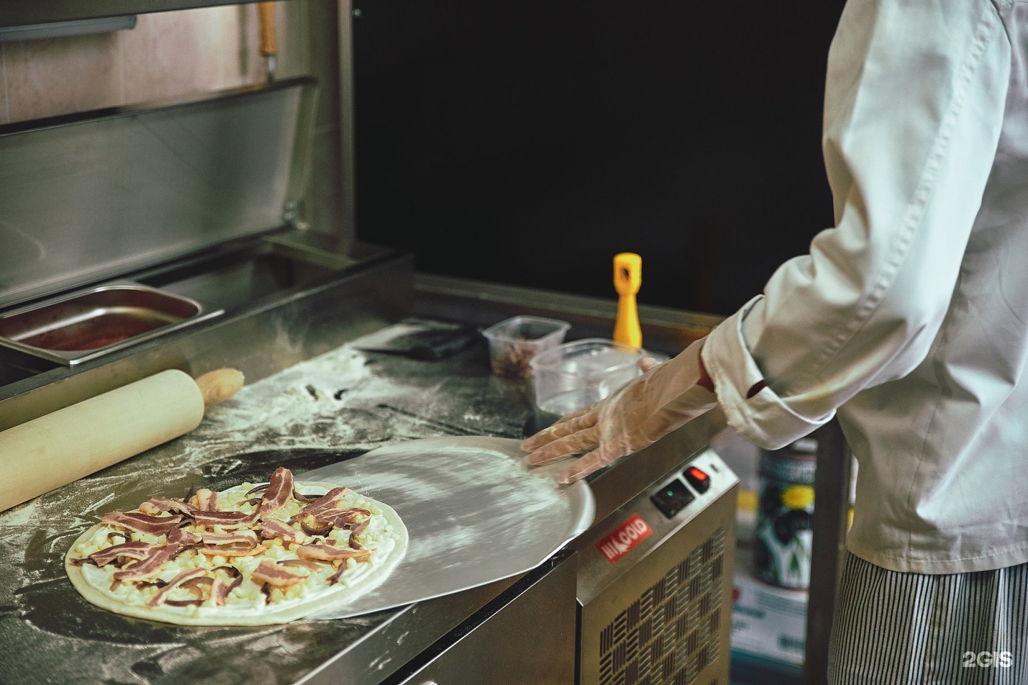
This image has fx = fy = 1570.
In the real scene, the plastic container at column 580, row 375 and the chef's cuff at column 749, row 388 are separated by 0.4m, point to point.
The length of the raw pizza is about 0.3m.
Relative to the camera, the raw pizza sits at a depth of 1.4m.
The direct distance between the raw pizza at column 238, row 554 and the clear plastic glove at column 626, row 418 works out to 0.4m.
